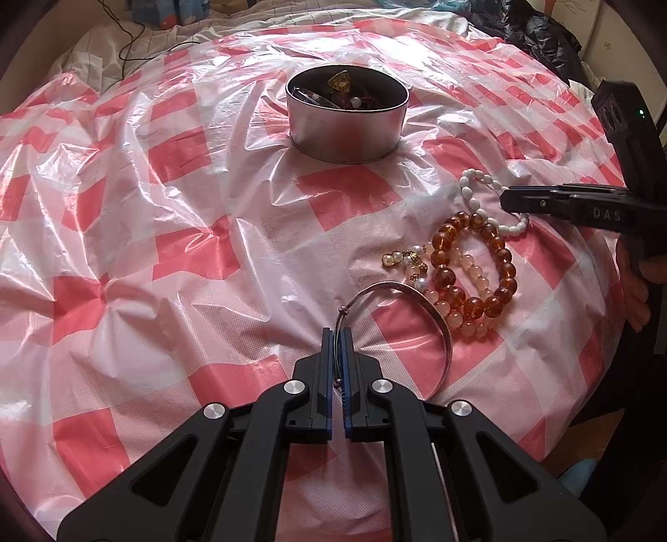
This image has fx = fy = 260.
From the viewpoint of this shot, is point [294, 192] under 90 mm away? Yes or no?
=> no
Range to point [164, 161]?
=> Roughly 17.0 cm.
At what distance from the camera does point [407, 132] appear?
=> Depth: 20.2 cm.
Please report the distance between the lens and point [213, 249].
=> I'd estimate 14.0 cm.
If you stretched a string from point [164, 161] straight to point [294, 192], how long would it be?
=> approx 12.7 cm
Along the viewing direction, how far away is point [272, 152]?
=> Looks like 17.9 cm.
